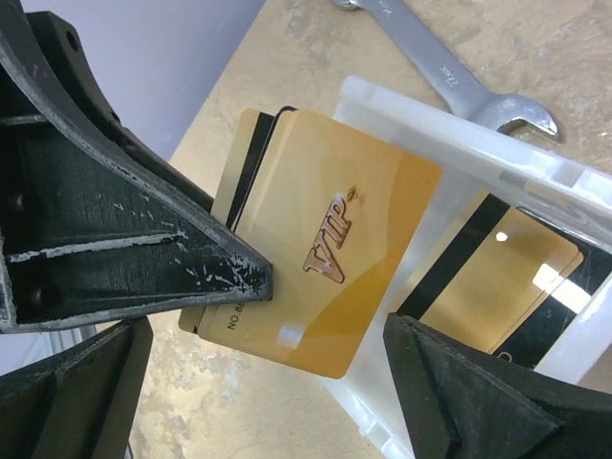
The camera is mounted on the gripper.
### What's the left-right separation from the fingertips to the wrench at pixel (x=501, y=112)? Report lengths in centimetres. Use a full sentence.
The arm's lateral step to align the jaws with the wrench at pixel (x=501, y=112) is 12.2cm to the right.

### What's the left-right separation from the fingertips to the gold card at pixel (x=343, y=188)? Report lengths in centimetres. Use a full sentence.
The arm's lateral step to align the jaws with the gold card at pixel (x=343, y=188) is 2.5cm to the right.

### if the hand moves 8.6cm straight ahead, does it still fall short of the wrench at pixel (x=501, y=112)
yes

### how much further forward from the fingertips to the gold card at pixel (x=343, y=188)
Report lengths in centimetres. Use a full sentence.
Looking down the gripper's axis, the fingertips are behind the gold card at pixel (x=343, y=188) by 2.5cm.

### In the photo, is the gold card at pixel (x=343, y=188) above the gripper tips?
Yes.

